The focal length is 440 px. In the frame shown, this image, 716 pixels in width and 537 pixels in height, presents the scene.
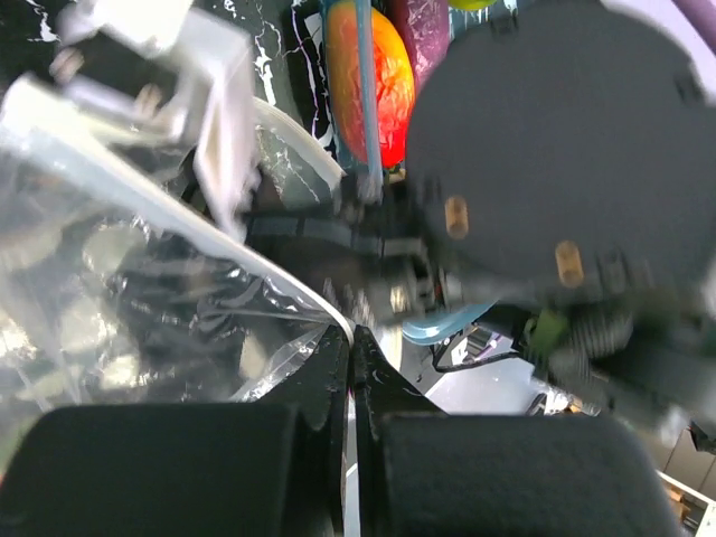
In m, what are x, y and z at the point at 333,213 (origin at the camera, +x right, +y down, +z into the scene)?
(-0.009, -0.022, 0.159)

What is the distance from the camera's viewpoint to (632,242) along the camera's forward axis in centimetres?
11.6

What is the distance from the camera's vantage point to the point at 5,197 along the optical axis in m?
0.193

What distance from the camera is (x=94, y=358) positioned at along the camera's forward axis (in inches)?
8.58

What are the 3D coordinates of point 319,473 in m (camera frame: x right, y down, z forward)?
(-0.005, 0.024, 0.051)

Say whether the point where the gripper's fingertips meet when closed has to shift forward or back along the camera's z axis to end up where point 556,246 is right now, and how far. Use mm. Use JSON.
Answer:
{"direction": "back", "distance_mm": 26}

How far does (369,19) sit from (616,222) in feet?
0.567

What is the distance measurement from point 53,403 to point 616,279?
0.260 m

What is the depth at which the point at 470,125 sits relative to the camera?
0.446 feet

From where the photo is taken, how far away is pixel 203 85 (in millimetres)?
122

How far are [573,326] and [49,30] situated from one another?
25.4 centimetres

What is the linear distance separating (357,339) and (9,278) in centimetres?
17.9

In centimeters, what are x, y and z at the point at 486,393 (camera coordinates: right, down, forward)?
(19.9, 19.0, 68.5)

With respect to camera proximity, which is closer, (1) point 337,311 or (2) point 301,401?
(2) point 301,401

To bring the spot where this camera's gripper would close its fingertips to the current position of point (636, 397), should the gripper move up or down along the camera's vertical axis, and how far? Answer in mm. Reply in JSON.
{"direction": "down", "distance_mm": 22}

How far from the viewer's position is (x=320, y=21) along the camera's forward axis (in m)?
0.290

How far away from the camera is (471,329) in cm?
57.3

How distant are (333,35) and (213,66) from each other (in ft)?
0.565

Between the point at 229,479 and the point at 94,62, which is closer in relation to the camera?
the point at 229,479

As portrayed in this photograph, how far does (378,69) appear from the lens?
272mm

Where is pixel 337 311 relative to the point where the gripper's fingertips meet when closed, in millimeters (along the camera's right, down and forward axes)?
(-6, -6, 4)

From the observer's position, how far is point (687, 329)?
0.448 ft

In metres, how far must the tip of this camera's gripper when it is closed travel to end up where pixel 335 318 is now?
0.008

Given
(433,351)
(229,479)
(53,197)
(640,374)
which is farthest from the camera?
(433,351)

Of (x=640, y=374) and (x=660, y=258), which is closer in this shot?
(x=660, y=258)

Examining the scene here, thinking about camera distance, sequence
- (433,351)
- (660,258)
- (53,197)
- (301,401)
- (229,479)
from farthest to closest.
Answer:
(433,351) → (53,197) → (660,258) → (301,401) → (229,479)

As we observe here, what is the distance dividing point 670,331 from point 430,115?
10.4 cm
